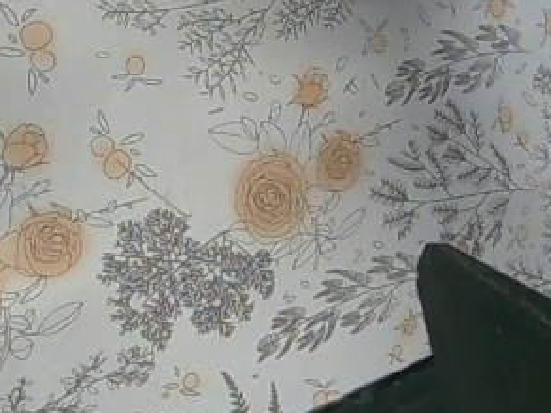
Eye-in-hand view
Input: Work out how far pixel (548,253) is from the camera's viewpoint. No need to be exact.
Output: 46 centimeters
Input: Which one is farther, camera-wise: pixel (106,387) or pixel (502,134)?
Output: pixel (502,134)
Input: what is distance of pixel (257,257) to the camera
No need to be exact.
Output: 34 centimeters
